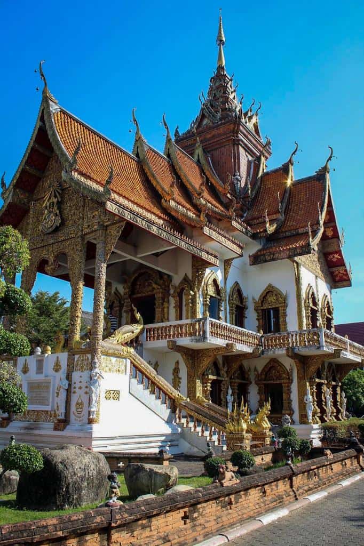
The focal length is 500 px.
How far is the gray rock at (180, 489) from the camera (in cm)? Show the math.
Edge pixels: (166, 492), (193, 487)
Actual size ≈ 31.0 cm
Apparent size = sqrt((193 - 166)^2 + (492 - 487)^2) = 27 px
Depth = focal length * actual size / apparent size = 500 * 31.0 / 27 = 574.1 cm
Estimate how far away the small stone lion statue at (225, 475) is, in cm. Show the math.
Edge pixels: (213, 480), (239, 480)
Actual size ≈ 28.9 cm
Apparent size = 239 - 213 = 26 px
Depth = focal length * actual size / apparent size = 500 * 28.9 / 26 = 555.8 cm
